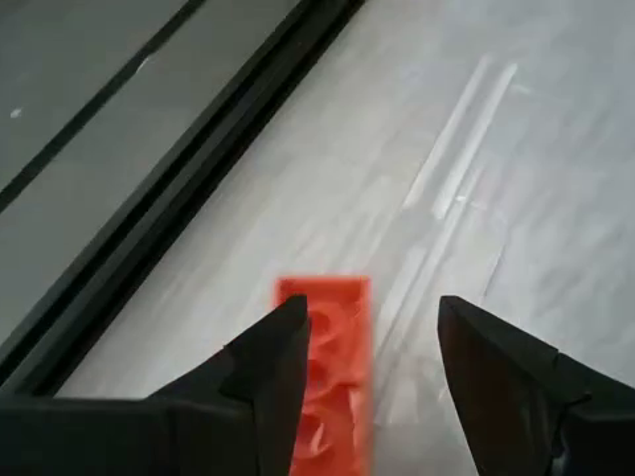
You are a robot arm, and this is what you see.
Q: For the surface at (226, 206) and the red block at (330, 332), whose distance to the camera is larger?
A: surface at (226, 206)
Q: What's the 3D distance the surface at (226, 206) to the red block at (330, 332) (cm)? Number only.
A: 8.5
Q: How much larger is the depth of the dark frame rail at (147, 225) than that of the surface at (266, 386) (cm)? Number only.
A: 11.1
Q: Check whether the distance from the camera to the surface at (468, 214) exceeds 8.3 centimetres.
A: yes
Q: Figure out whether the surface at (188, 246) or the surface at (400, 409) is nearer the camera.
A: surface at (400, 409)
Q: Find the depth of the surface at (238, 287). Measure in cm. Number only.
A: 17.5
